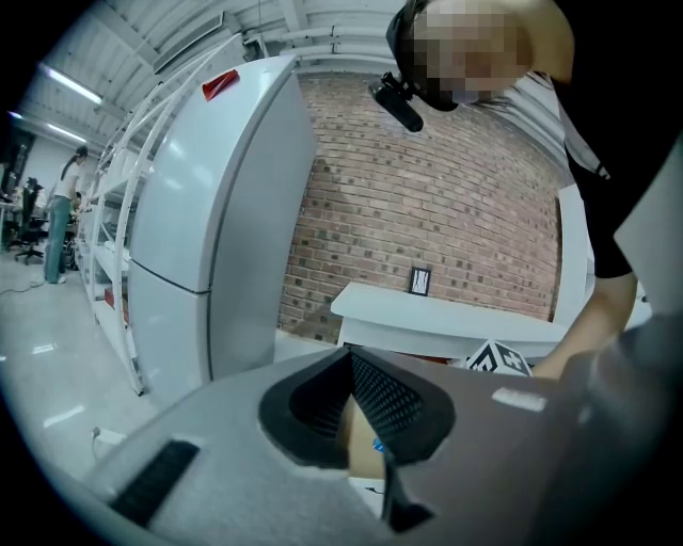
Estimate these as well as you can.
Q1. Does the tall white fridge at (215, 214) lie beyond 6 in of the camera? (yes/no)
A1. yes

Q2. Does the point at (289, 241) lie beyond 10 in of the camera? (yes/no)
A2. yes

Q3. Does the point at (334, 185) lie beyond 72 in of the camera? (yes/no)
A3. no

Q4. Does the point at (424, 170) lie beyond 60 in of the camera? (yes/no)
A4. no

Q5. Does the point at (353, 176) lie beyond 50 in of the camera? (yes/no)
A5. no

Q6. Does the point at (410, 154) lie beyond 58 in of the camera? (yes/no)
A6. no

